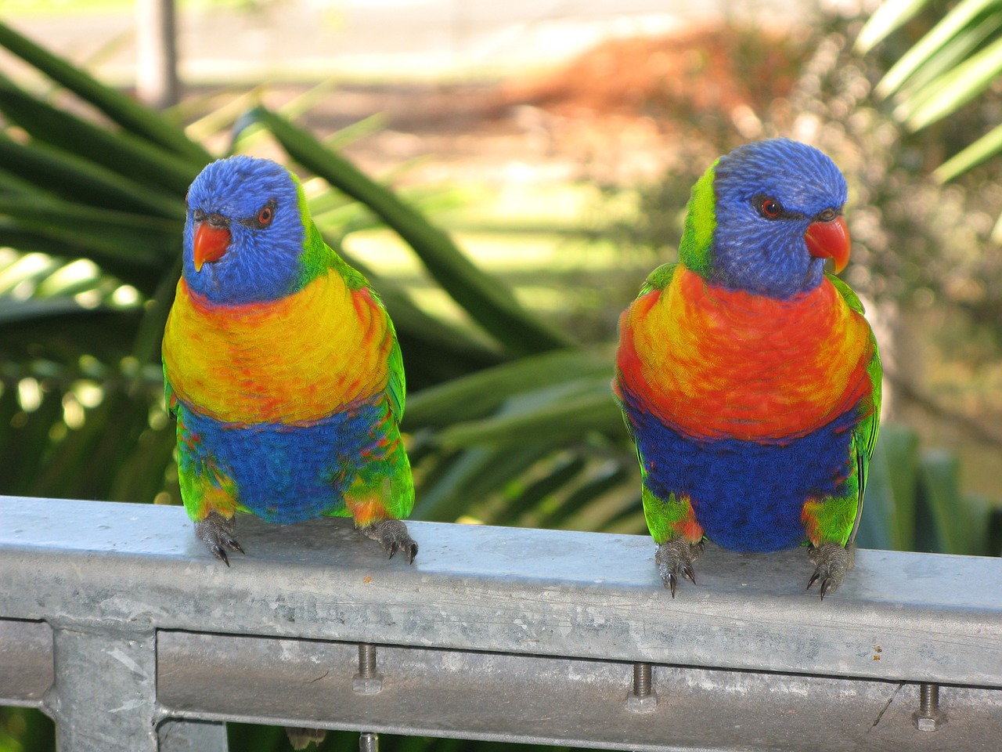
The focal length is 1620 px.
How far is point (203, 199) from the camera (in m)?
0.637
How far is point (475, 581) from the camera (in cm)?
53.4
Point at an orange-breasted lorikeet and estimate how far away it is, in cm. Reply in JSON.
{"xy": [754, 371], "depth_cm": 62.5}
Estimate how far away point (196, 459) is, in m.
0.687
